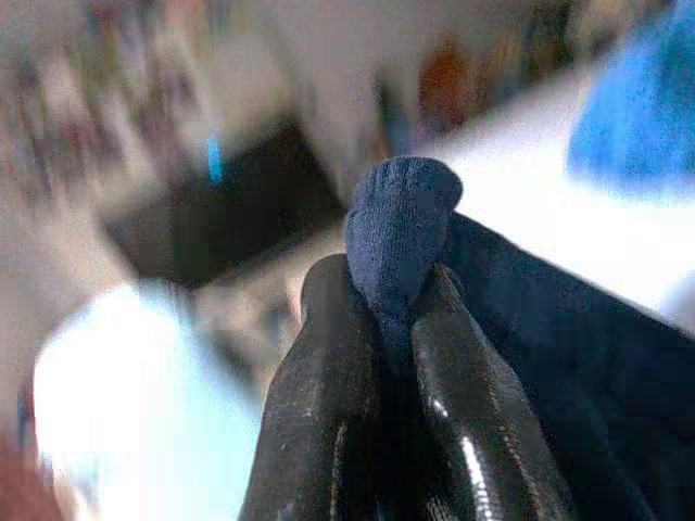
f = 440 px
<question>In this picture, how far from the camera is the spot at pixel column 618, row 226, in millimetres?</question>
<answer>In camera coordinates, the spot at pixel column 618, row 226 has a depth of 397 mm.</answer>
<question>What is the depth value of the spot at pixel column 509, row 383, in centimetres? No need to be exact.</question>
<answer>The spot at pixel column 509, row 383 lies at roughly 6 cm from the camera.</answer>
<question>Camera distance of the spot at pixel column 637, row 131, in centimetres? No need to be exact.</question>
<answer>The camera is separated from the spot at pixel column 637, row 131 by 42 cm.</answer>
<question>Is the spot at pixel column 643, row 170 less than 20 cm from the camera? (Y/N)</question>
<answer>N</answer>
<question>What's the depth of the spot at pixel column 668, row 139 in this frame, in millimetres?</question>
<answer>From the viewpoint of this photo, the spot at pixel column 668, row 139 is 402 mm away.</answer>
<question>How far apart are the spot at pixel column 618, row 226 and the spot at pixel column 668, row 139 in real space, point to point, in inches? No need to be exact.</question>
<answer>The direct distance between the spot at pixel column 618, row 226 and the spot at pixel column 668, row 139 works out to 4 in.</answer>
